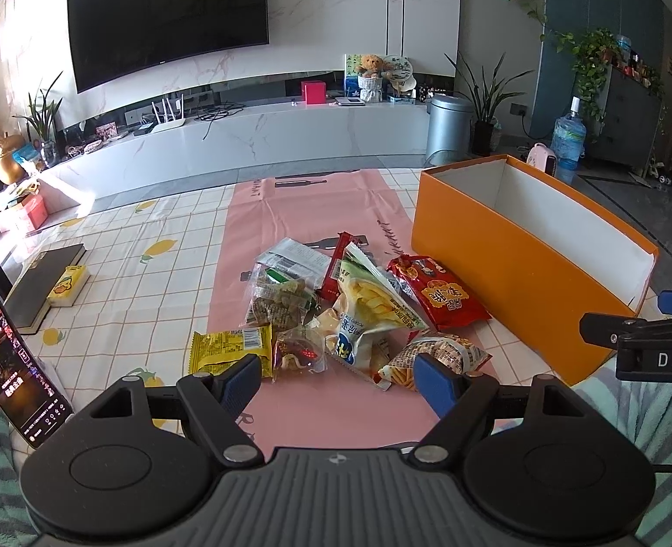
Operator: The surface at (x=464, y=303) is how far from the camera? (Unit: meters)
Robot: Around 0.341 meters.
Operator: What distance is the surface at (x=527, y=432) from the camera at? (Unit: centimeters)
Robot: The surface at (x=527, y=432) sits about 5.9 centimeters away.
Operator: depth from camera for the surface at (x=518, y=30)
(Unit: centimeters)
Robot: About 154.9 centimeters from the camera.
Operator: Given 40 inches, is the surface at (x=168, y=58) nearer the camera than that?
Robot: No.
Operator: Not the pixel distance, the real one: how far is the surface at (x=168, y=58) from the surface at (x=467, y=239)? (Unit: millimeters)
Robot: Around 1872 millimeters, point to point.
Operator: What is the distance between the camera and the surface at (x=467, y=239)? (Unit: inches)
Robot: The depth is 13.8 inches.
